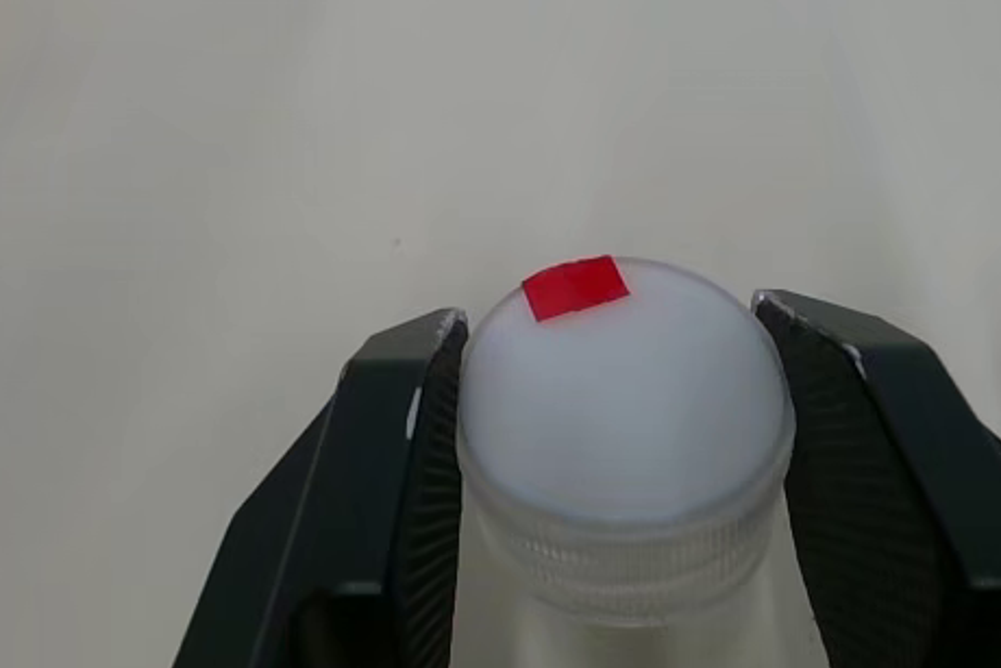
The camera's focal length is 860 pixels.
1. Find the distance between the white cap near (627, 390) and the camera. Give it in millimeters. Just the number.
82
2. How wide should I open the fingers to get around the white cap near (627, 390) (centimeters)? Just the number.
3.2
